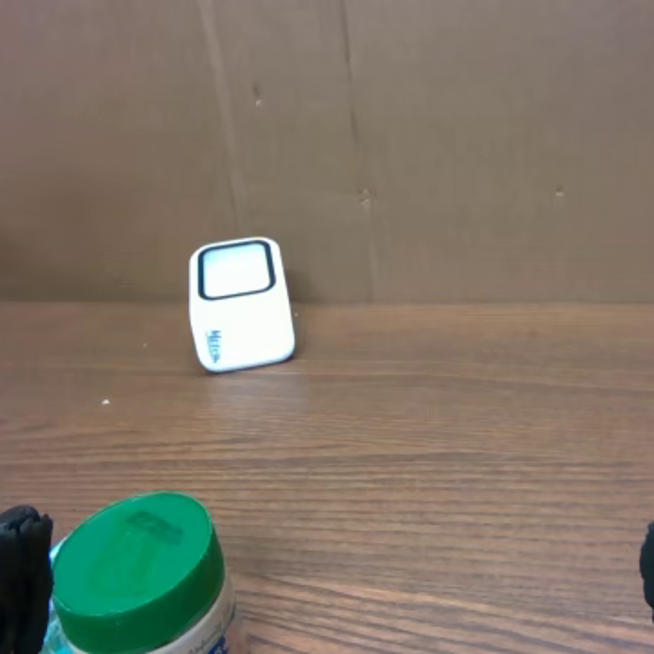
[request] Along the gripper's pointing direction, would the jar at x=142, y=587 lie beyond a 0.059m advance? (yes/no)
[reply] yes
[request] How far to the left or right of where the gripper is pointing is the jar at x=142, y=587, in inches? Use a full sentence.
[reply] Centering the tool tip on the jar at x=142, y=587 calls for a sideways translation of 3.3in to the left.
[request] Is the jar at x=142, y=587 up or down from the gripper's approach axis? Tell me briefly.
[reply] It's down.
